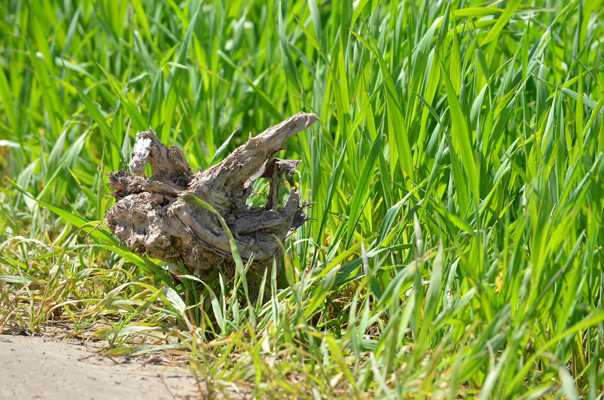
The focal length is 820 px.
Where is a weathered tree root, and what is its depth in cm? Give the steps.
Location: (219, 188)
Opposite edges: (106, 216), (297, 192)
Size in the image = √((297 − 106)² + (216 − 192)²) = 193 px
Actual size ≈ 28.0 cm
Depth = focal length × actual size / size in the image = 820 × 28.0 / 193 = 119.0 cm
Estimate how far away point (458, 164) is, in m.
1.189
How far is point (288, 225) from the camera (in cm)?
122.0
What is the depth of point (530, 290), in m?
1.038
